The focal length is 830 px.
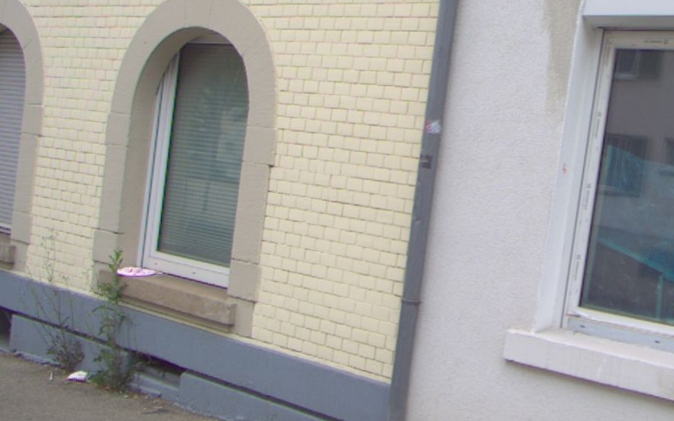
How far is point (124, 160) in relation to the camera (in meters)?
6.61

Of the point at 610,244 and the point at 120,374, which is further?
the point at 120,374

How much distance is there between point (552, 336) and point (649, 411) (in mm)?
666

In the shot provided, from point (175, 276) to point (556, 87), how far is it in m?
3.43

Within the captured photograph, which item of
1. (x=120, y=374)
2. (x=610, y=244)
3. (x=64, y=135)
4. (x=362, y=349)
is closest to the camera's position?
(x=610, y=244)

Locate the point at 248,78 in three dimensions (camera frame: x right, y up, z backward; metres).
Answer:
(-0.55, 0.82, -5.73)

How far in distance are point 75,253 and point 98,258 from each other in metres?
0.36

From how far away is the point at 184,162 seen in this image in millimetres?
6857

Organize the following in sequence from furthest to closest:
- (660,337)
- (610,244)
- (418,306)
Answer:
(418,306)
(610,244)
(660,337)

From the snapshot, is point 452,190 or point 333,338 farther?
point 333,338

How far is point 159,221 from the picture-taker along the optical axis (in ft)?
22.0

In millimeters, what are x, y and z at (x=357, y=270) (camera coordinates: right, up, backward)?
(129, -346, -5032)

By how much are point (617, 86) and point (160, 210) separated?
379cm

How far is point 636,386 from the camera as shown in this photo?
3.69m

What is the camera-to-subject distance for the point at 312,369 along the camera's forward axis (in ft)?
16.8

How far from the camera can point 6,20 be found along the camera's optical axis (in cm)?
777

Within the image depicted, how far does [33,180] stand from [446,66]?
163 inches

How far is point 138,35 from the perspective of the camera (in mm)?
6605

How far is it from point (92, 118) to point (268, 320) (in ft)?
7.89

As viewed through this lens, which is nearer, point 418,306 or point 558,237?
point 558,237

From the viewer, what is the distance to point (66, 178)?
710cm

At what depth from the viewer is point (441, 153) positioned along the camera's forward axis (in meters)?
4.60

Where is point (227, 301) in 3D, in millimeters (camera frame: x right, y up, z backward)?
(-715, -597, -5826)
